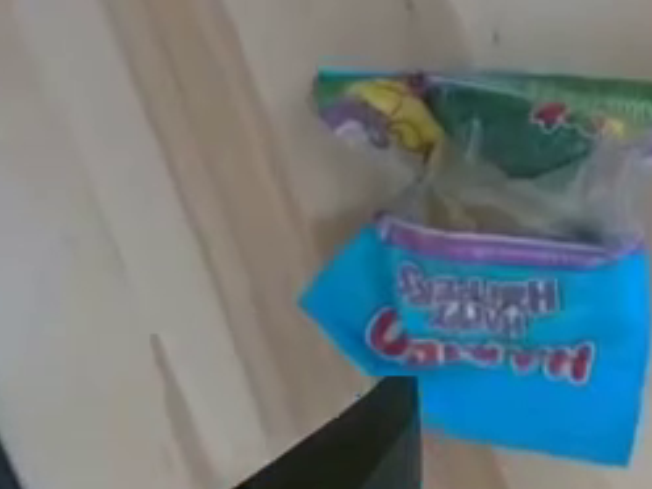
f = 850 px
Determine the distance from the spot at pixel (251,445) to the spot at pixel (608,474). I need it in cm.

Best guess: 8.3cm.

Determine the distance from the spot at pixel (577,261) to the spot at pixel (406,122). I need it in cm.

Best guess: 4.2cm.

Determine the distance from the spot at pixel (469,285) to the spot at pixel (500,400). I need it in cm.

Best guess: 2.4cm.

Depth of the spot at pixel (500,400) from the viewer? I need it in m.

Looks like 0.161m.

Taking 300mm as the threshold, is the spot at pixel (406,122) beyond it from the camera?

no

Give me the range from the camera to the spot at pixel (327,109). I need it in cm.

It's about 17.3cm away.

